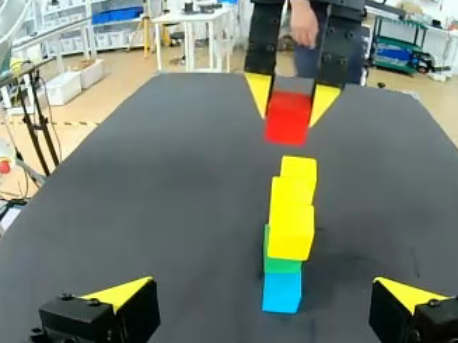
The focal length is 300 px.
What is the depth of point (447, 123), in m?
2.455
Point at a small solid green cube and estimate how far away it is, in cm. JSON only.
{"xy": [271, 265], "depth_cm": 23.1}
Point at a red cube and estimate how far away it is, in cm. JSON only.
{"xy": [289, 111], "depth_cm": 21.5}
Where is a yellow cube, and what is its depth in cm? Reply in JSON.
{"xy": [292, 223], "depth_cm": 20.3}
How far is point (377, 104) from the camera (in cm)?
61.8
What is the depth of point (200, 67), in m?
2.987
